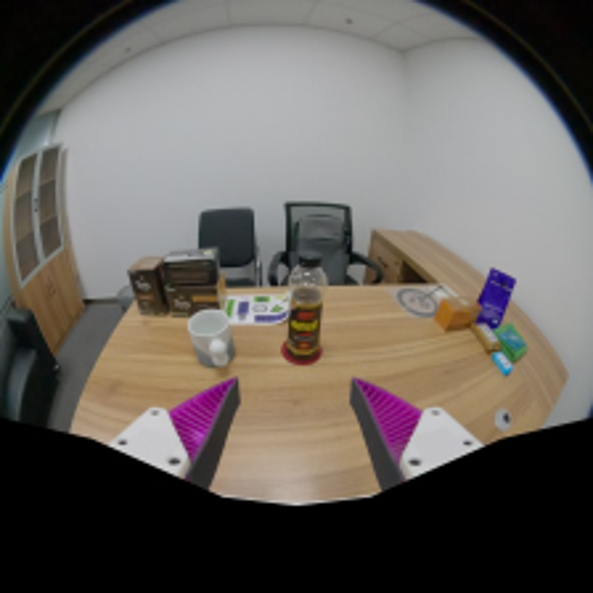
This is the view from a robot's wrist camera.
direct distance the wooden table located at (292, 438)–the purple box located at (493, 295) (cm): 74
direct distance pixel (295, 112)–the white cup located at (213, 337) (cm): 164
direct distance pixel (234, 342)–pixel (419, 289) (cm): 68
